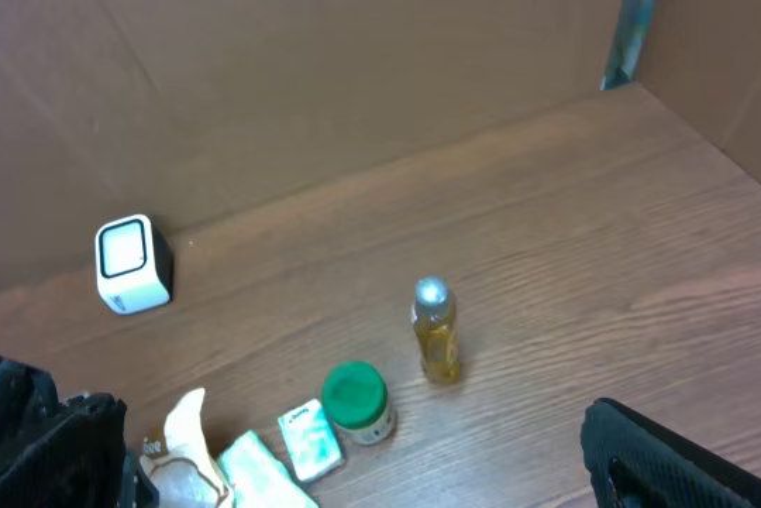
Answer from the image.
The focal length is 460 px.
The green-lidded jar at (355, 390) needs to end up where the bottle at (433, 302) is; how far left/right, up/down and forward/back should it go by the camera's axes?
7.2 cm right, 9.4 cm up, 4.8 cm back
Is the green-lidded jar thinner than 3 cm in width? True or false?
false
